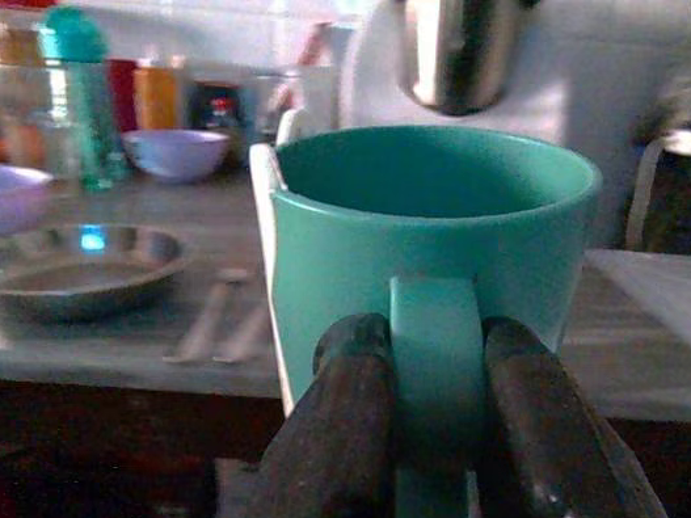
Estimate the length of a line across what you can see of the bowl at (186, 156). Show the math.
Actual size ≈ 13.4 cm
Edge pixels: (129, 156), (224, 156)
Size in pixels = 224 - 129 = 95 px
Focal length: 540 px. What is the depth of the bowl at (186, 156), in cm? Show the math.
Distance = focal length × actual size / size in pixels = 540 × 13.4 / 95 = 76.2 cm
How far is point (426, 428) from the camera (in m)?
0.077
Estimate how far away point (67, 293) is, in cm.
33.8
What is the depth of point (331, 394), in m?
0.069
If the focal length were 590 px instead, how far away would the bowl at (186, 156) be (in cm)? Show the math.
Distance = focal length × actual size / size in pixels = 590 × 13.4 / 95 = 83.2 cm
